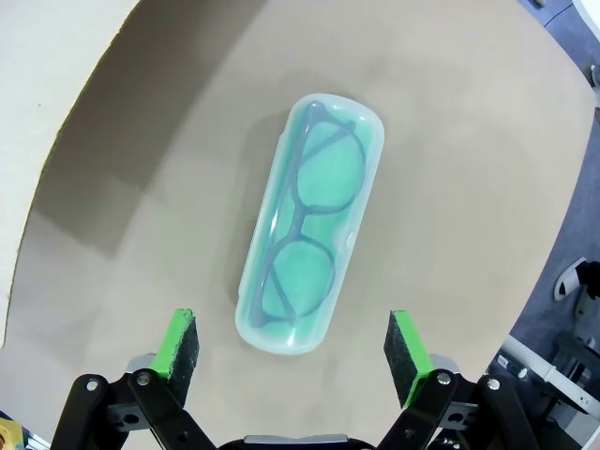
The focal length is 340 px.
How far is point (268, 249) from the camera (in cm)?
20.6
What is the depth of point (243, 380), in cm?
24.4
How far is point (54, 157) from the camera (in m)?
0.192
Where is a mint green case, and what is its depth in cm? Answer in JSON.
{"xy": [330, 145], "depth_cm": 19.5}
